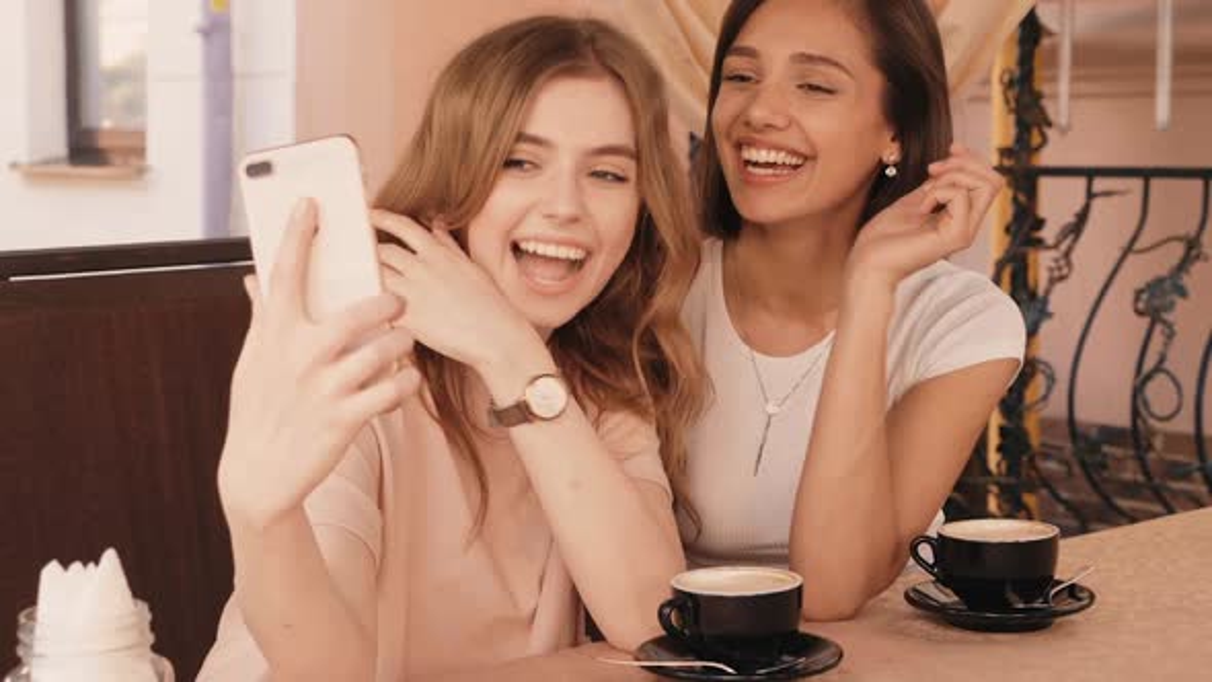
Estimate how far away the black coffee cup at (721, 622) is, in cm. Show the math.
Opposite edges: (658, 616), (801, 616)
True span: about 9.8 cm
Span in the image = 801 - 658 = 143 px
Focal length: about 1610 px
Depth = focal length * true span / span in the image = 1610 * 9.8 / 143 = 110.3 cm
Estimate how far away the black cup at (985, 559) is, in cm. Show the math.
Opposite edges: (910, 557), (1058, 557)
True span: about 11.5 cm
Span in the image = 1058 - 910 = 148 px
Depth = focal length * true span / span in the image = 1610 * 11.5 / 148 = 125.1 cm
